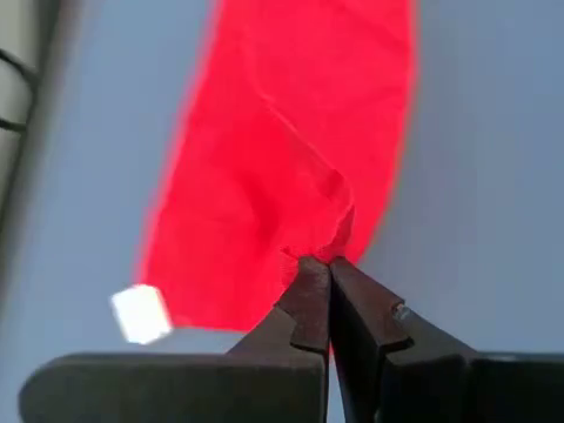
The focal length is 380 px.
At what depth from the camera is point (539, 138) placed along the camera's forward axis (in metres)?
0.42

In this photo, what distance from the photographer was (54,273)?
1.317ft

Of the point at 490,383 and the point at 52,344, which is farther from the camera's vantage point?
the point at 52,344

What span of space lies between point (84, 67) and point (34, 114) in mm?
80

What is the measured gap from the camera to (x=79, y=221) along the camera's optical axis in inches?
16.31

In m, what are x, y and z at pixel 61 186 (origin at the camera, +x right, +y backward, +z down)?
(-0.243, -0.425, -0.028)

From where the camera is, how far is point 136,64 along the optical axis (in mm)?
463

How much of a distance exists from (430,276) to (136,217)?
31.6cm

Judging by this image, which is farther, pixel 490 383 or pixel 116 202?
pixel 116 202

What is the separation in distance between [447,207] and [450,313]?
11.1cm

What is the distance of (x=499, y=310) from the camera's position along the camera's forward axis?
37.3 centimetres

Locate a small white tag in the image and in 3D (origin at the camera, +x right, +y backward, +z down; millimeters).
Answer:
(140, 313), at (-142, -384, 102)

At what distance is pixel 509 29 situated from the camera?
1.516 ft

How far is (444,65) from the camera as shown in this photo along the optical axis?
45.1cm

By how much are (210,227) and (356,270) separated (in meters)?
0.28

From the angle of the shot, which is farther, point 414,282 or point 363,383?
point 414,282

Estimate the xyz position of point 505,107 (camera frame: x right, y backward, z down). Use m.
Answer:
(0.260, -0.433, -0.121)

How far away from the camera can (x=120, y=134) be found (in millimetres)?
439
